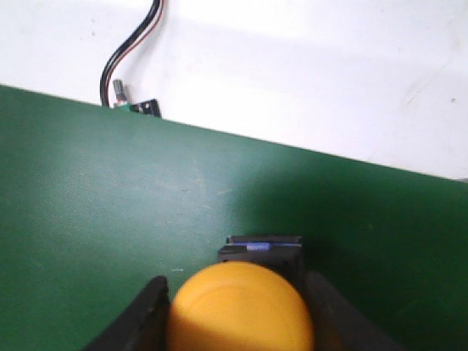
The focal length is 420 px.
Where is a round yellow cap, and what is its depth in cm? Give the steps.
Pixel: (240, 335)
Opposite edges: (168, 334), (313, 334)
Apparent span = 313 - 168 = 145 px
Actual span ≈ 3.4 cm
Distance = focal length × actual span / apparent span = 420 × 3.4 / 145 = 9.8 cm
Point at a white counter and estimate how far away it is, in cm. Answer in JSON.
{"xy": [346, 68], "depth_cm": 26.1}
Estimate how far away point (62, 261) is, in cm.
20.1
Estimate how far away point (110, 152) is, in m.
0.199
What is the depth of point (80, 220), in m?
0.200
